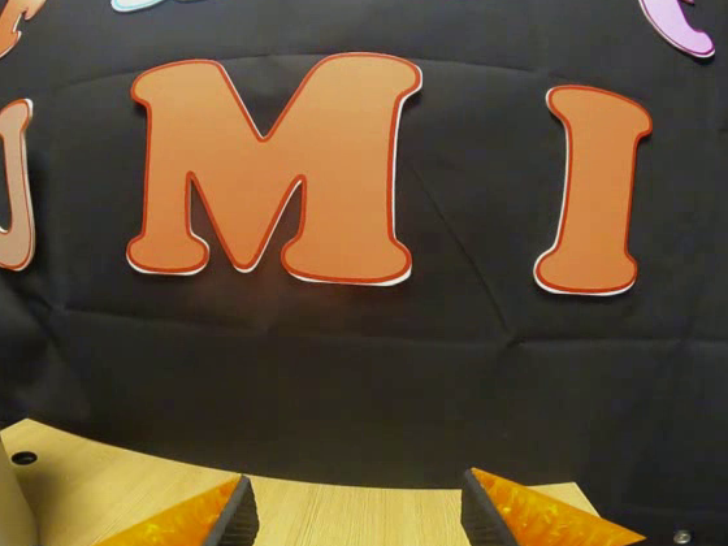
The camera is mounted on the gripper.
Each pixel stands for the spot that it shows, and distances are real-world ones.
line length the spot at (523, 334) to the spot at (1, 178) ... 81.4 cm
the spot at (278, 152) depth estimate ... 45.0 cm
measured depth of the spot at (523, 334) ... 48.7 cm
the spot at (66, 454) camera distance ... 53.0 cm
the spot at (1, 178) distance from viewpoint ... 45.7 cm
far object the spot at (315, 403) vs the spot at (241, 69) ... the spot at (315, 403)
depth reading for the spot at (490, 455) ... 54.1 cm
